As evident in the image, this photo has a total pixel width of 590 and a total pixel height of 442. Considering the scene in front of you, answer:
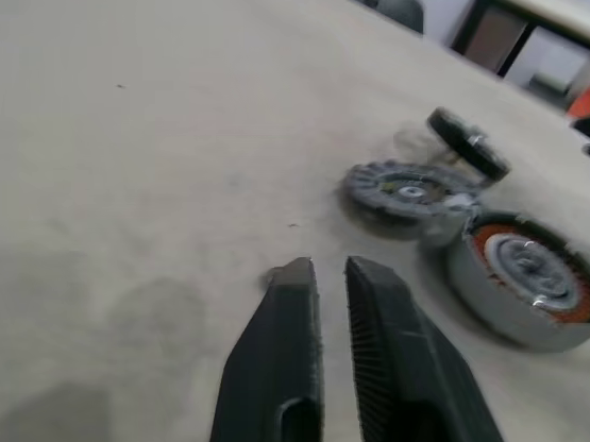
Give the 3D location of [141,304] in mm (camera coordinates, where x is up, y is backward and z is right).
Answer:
(-33, -163, -60)

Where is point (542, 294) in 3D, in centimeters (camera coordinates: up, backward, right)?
(-3.9, -22.0, 13.2)

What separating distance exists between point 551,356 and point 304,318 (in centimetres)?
20.8

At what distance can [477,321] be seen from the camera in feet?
0.730

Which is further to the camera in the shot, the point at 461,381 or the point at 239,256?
the point at 239,256

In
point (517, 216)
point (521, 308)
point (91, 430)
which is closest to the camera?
point (91, 430)

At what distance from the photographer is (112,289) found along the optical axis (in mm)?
164

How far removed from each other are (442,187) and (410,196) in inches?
1.11

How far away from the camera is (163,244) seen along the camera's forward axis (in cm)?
18.9

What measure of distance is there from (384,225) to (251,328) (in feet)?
0.643

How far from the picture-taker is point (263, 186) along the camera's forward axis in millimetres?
248

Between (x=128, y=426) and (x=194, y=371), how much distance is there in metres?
0.028

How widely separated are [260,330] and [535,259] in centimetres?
22.7

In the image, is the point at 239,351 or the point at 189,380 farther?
the point at 189,380

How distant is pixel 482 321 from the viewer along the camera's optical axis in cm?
22.3

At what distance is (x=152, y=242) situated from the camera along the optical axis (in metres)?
0.189

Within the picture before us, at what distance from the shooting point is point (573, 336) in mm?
210

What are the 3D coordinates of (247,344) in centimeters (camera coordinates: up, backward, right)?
(-2.0, -6.8, -0.8)

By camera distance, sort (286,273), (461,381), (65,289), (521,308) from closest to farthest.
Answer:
(461,381)
(286,273)
(65,289)
(521,308)

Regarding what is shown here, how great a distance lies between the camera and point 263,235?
0.215m

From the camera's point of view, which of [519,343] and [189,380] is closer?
[189,380]

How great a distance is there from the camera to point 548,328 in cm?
20.6
